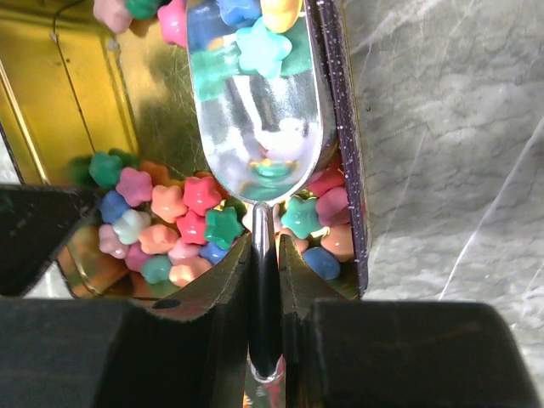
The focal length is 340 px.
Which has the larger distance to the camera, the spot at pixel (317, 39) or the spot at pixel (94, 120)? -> the spot at pixel (94, 120)
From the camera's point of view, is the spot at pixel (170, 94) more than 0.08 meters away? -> yes
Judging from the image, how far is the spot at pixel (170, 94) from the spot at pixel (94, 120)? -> approx. 0.056 meters
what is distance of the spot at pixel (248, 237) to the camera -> approx. 0.139 meters
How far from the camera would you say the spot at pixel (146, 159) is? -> approx. 0.212 meters
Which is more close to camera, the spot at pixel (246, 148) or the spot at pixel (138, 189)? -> the spot at pixel (246, 148)
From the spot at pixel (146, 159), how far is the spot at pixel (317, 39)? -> approx. 0.140 meters
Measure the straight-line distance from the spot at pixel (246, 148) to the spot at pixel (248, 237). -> approx. 0.037 meters
